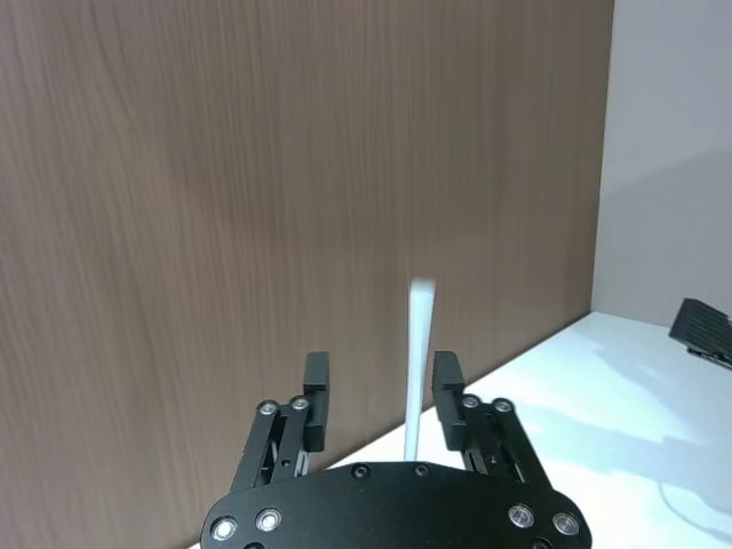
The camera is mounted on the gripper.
In terms of distance to the camera, which is greater: the surface at (619, 416) or the surface at (29, 455)?
the surface at (619, 416)

Does the surface at (142, 392) appear deeper in the image than the surface at (477, 199)? Return a boolean.
false

How far back from the lens is the surface at (493, 85)? Round it.
~44 cm

Give the depth of the surface at (347, 403) relative to the camera. Round it.
~40 cm

How far is the surface at (493, 85) away from the surface at (477, 199)? Round it.
~11 cm

Distance of the surface at (383, 88) from the lens? Round it.
~35 cm

In three-dimensional space, how far apart are the surface at (29, 455) and the surface at (619, 416)? Round it.
~51 cm

Straight-line distance, the surface at (347, 403) to the surface at (383, 88)? Round it.
~27 cm

